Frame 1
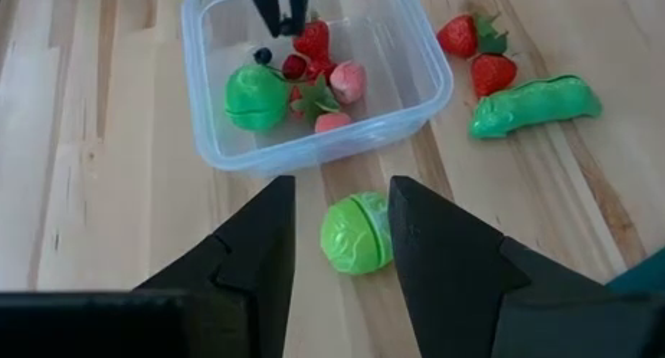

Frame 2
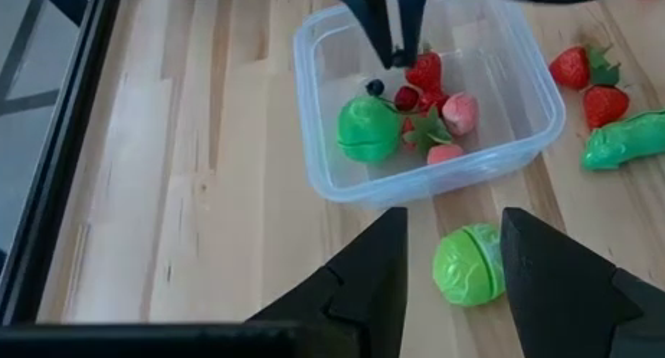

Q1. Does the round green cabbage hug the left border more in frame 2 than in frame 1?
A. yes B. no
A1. B.

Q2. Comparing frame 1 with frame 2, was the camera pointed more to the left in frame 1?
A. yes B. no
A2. B.

